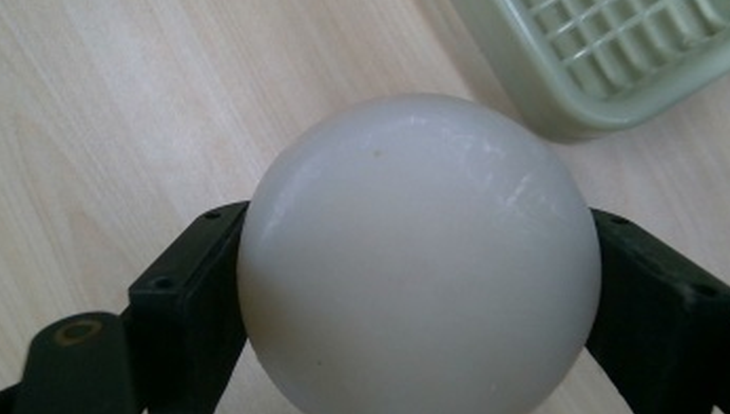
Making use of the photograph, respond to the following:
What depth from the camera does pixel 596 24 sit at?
14.4cm

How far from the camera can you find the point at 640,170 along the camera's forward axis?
0.161 m

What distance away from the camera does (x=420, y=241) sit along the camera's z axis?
7.2 cm

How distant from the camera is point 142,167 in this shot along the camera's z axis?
173 millimetres

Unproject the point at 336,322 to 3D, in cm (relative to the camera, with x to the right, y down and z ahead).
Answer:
(-0.5, 1.9, 7.6)

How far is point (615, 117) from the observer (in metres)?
0.129

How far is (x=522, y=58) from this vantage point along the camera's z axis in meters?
0.135

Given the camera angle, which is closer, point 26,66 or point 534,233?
point 534,233

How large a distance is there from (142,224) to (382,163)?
0.447 feet

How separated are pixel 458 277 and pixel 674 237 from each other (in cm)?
13.0

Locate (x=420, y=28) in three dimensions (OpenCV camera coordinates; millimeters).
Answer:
(20, -64, 163)

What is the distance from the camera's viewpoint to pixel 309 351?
0.256ft

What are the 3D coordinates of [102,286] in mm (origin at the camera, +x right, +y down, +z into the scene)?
(-102, 31, 178)

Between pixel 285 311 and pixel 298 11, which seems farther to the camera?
pixel 298 11

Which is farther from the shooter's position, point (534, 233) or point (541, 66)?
point (541, 66)

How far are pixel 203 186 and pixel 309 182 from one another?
4.40 inches

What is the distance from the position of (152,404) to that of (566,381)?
0.149 metres

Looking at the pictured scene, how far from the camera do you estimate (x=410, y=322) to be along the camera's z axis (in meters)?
0.075

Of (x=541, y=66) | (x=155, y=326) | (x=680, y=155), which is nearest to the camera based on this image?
(x=155, y=326)

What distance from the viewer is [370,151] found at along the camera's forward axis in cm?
7.2

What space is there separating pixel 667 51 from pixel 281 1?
13.0 cm

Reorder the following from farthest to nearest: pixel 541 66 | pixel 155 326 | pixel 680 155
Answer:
pixel 680 155, pixel 541 66, pixel 155 326

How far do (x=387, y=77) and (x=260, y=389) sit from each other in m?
0.127
